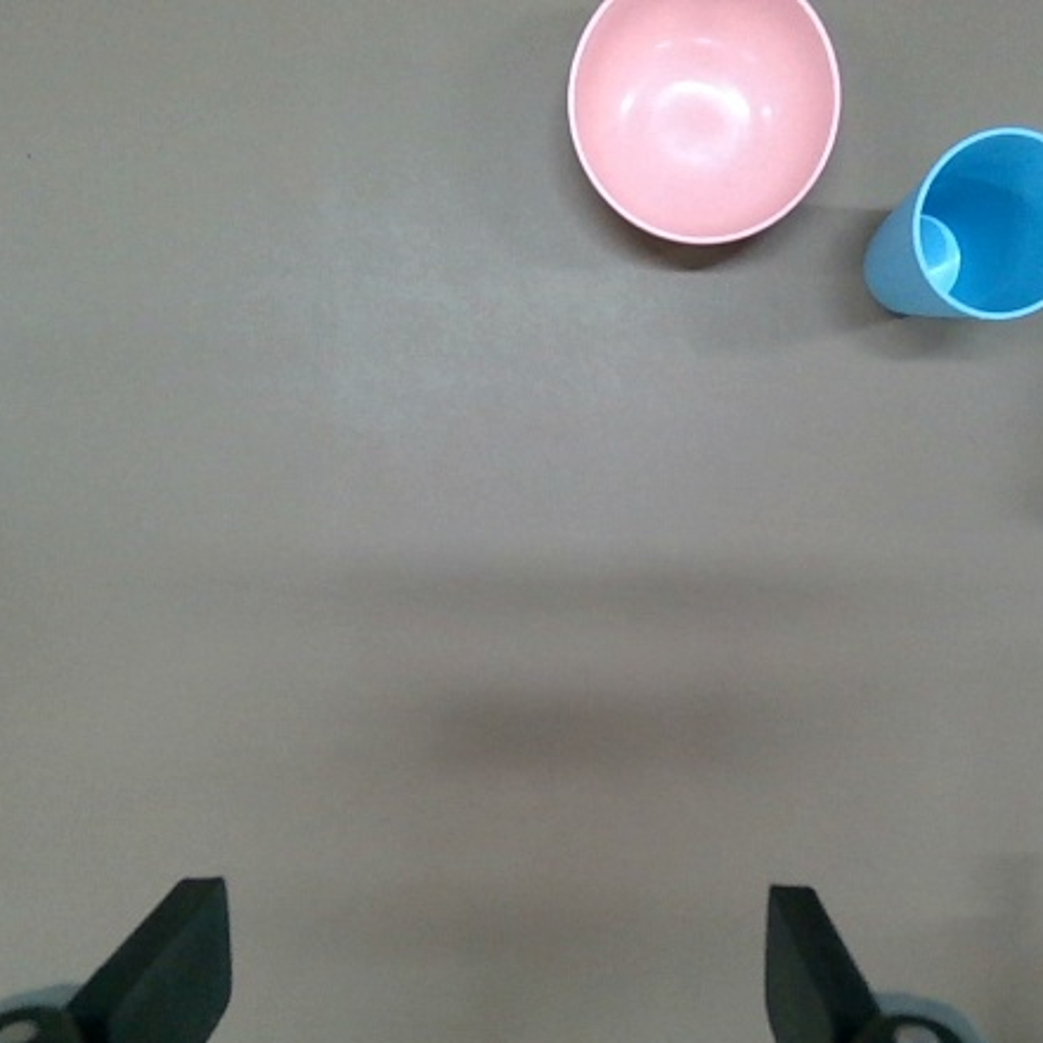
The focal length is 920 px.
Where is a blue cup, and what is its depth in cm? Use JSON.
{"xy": [989, 237], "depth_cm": 48.1}
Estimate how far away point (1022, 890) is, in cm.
57.8
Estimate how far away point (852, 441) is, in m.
0.529
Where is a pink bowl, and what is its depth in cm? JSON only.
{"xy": [705, 100], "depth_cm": 48.3}
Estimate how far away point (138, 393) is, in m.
0.514
